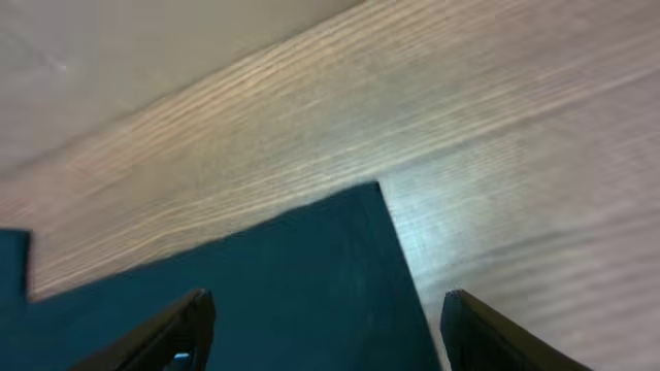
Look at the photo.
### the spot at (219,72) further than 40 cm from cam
No.

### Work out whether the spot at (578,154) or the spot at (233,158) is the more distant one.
The spot at (233,158).

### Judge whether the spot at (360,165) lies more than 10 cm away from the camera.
Yes.

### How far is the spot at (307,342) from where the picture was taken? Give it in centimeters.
About 26 cm.

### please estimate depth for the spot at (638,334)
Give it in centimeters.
About 20 cm.

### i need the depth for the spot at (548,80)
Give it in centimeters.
About 25 cm.

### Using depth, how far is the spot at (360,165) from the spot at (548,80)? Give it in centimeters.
About 16 cm.

